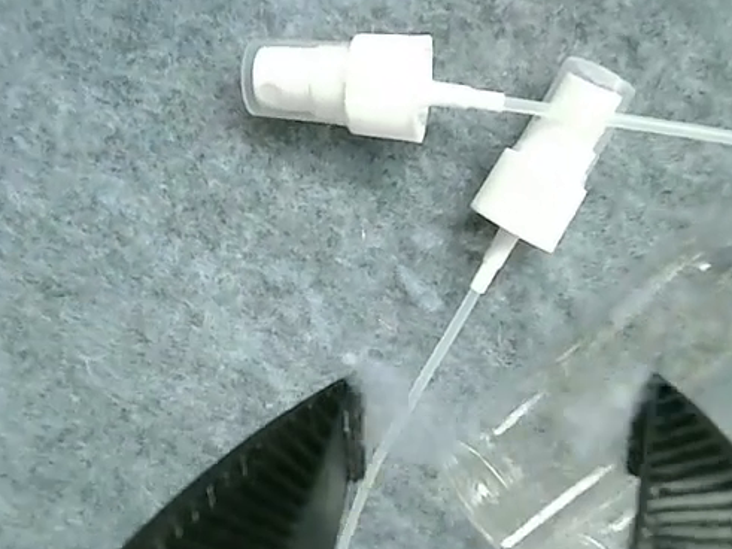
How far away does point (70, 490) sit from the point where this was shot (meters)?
Approximately 0.199m.
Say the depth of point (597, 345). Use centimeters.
Depth: 19.0cm.
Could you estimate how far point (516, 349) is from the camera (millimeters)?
Somewhere near 191mm.
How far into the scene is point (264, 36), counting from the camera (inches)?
The camera is 6.4in from point (264, 36).
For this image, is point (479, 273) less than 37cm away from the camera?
yep
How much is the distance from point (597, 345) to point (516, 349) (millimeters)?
Straight line: 23mm.
